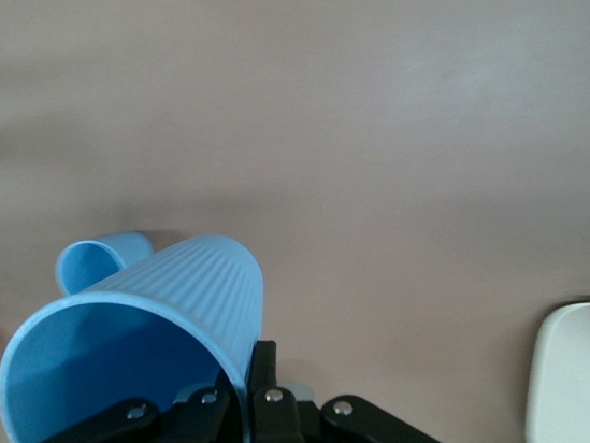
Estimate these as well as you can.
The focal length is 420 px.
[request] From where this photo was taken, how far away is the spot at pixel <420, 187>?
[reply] The spot at pixel <420, 187> sits about 52.9 centimetres away.
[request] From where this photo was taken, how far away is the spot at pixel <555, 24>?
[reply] The spot at pixel <555, 24> sits about 48.0 centimetres away.
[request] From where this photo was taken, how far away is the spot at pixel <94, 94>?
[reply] The spot at pixel <94, 94> sits about 52.8 centimetres away.
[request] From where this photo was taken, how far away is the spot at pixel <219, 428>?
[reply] The spot at pixel <219, 428> sits about 10.5 centimetres away.
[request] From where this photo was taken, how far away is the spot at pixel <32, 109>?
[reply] The spot at pixel <32, 109> sits about 53.8 centimetres away.
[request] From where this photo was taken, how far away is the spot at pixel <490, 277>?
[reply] The spot at pixel <490, 277> sits about 54.8 centimetres away.
